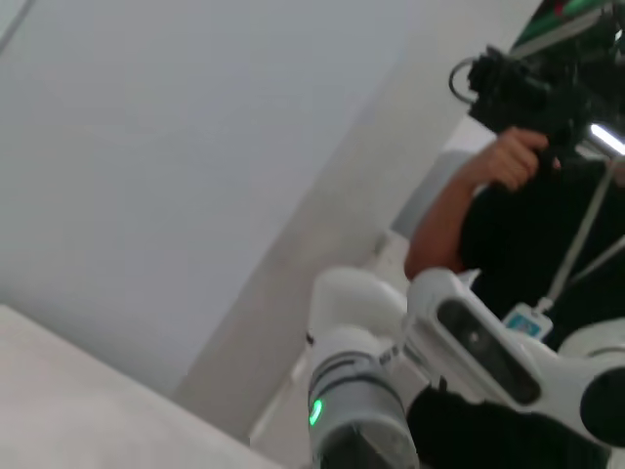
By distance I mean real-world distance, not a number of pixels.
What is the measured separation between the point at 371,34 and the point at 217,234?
298 millimetres

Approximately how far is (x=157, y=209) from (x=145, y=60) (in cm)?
17.2

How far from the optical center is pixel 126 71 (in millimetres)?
689

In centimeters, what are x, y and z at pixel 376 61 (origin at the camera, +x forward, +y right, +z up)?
(70.6, 8.3, 20.8)

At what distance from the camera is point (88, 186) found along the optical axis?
0.701 metres

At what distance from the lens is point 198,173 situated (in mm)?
707

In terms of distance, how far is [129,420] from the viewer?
61.4cm

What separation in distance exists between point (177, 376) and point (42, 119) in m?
0.340

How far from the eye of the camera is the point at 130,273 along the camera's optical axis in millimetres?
714

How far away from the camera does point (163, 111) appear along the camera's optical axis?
697mm

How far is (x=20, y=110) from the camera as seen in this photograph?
68.3 cm

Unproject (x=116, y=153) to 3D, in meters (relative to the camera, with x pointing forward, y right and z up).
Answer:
(0.699, -0.221, 0.097)

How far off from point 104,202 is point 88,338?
16.5 centimetres

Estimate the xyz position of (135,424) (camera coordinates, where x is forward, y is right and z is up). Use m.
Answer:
(0.611, -0.174, -0.191)

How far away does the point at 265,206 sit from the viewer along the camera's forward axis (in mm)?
715

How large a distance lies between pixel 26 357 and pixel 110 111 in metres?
0.285

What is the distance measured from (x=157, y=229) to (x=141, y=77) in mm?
176

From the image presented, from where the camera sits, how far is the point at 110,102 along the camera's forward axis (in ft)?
2.268
